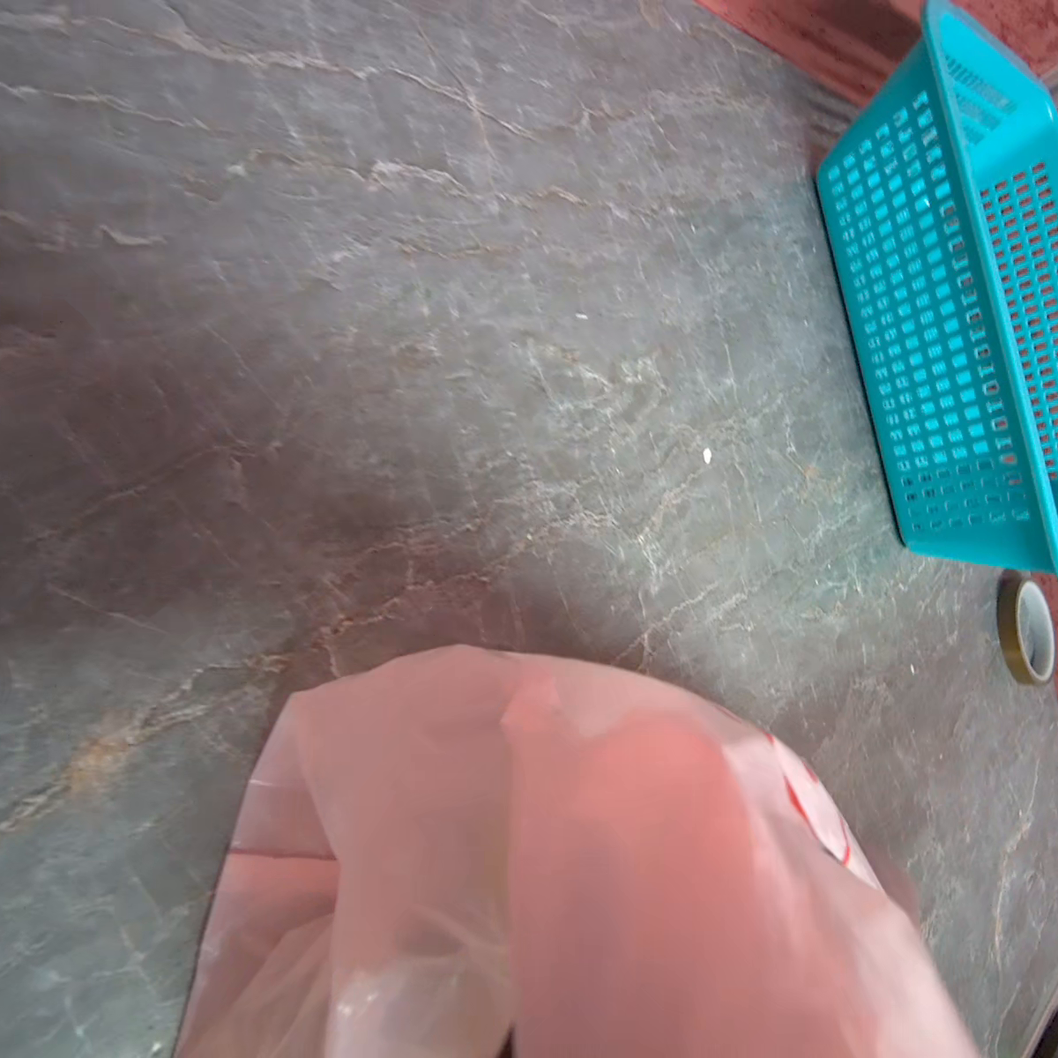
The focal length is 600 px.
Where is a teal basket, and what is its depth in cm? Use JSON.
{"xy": [998, 402], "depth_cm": 35.7}
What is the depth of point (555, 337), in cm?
27.6
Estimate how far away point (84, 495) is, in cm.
16.6
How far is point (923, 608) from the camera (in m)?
0.451
